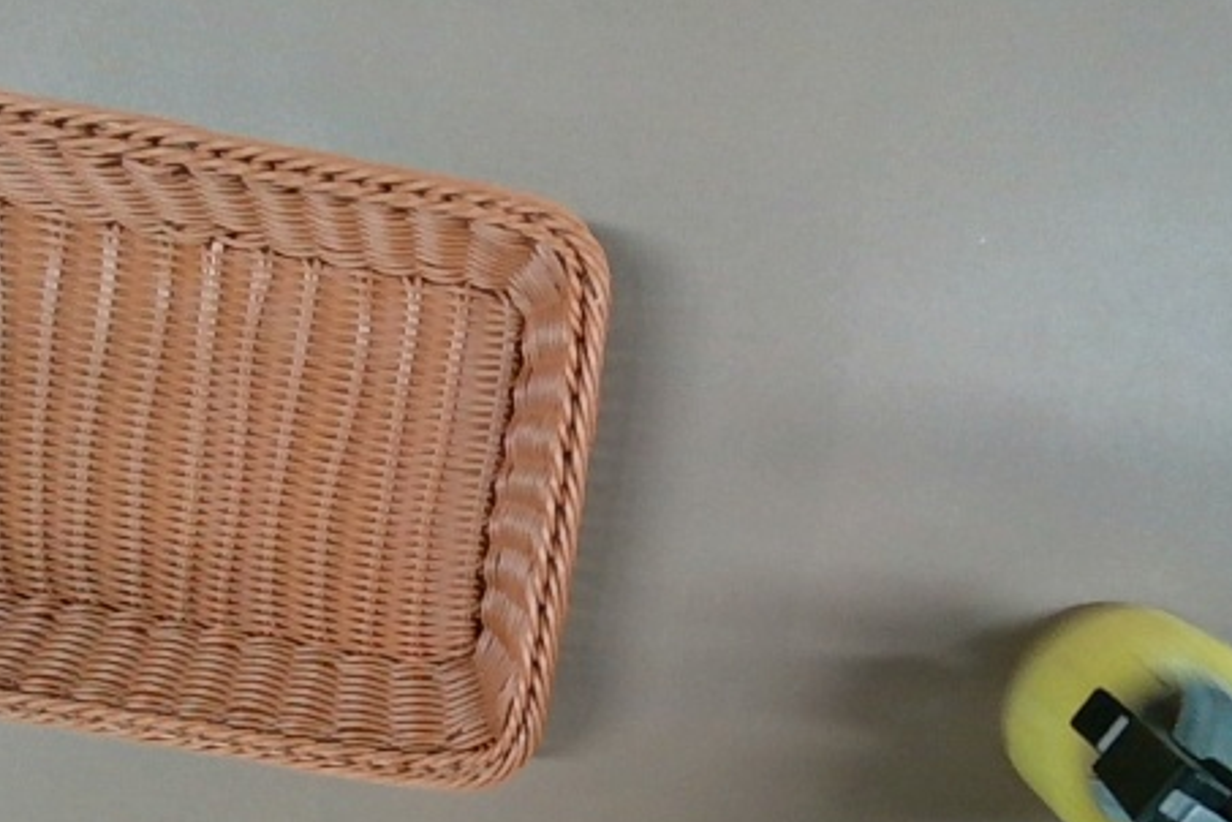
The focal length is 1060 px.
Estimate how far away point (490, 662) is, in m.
0.478
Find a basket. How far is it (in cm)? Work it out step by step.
Pixel: (548, 442)
Edges: (104, 730), (202, 131)
Size in the image = sqrt((202 - 104)**2 + (730 - 131)**2) = 607 px
True size ~ 24.5 cm
Depth = focal length * true size / size in the image = 1060 * 24.5 / 607 = 42.8 cm
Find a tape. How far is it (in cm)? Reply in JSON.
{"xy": [1056, 714], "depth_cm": 47.6}
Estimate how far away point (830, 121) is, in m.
0.460
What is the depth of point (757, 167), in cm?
46.3
